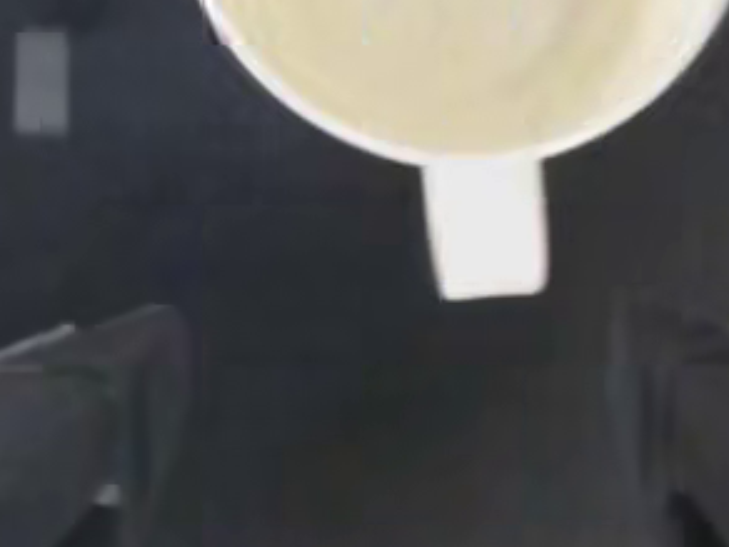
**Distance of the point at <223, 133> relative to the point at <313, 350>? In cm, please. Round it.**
5 cm.

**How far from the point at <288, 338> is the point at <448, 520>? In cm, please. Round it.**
5 cm.

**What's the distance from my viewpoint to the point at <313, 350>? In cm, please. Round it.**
31 cm.

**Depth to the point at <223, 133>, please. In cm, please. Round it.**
31 cm.

